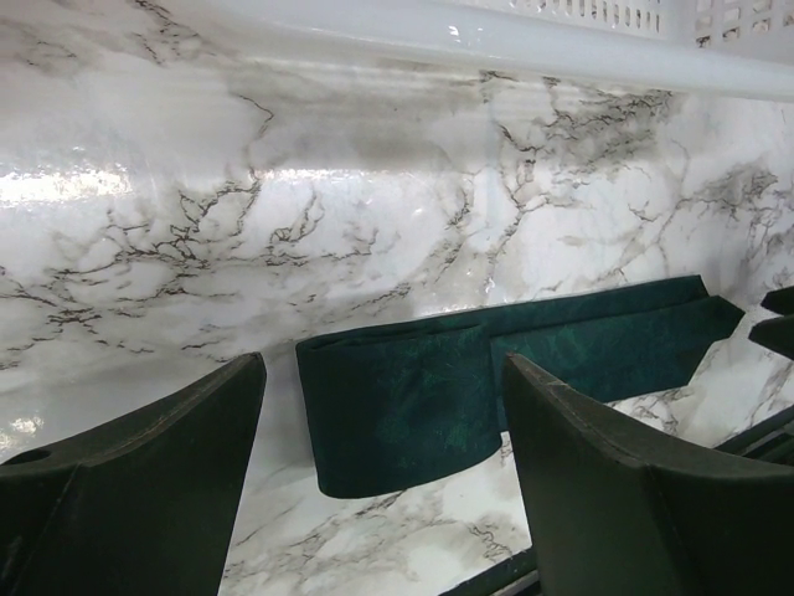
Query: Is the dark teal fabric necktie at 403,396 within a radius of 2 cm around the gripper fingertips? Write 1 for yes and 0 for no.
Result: 0
